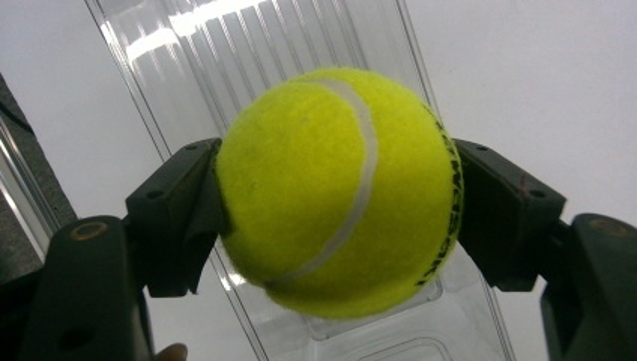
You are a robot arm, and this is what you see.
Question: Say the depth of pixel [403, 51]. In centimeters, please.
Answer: 18.3 centimeters

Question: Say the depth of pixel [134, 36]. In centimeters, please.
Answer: 17.8 centimeters

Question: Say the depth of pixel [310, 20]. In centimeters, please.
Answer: 17.8 centimeters

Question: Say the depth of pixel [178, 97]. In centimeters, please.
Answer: 18.4 centimeters

